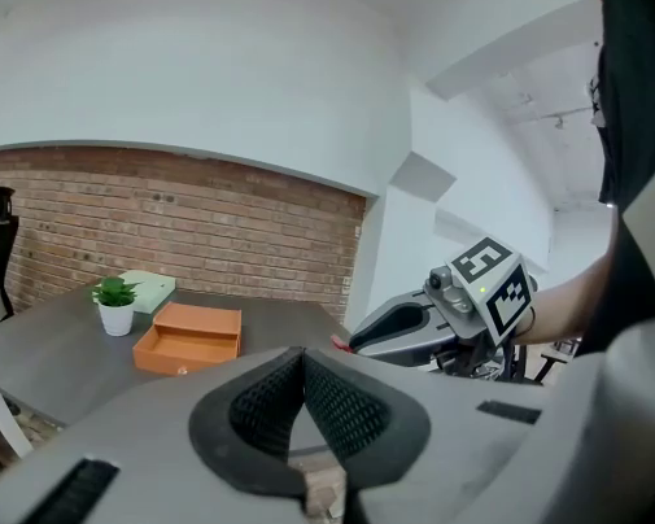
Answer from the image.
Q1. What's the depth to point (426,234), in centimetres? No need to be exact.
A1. It's about 117 centimetres away.

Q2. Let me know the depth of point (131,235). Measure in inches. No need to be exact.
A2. Point (131,235) sits about 27 inches away.

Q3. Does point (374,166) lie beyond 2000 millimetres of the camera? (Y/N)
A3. N.

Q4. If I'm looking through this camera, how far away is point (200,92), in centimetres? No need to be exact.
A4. It's roughly 61 centimetres from the lens.

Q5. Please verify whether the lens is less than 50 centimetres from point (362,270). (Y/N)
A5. N.

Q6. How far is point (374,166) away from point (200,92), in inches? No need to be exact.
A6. About 39 inches apart.

